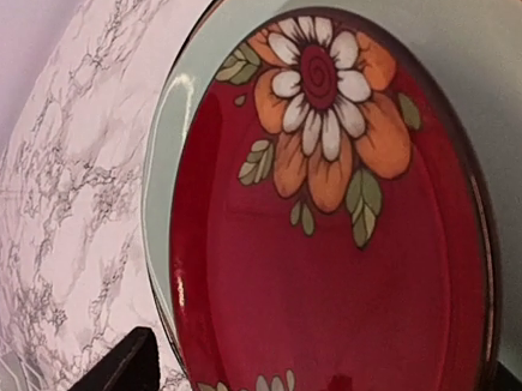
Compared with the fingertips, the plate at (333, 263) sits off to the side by 1.3 cm right.
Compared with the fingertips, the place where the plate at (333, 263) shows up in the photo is higher.
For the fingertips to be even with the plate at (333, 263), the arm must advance 2.7 cm.
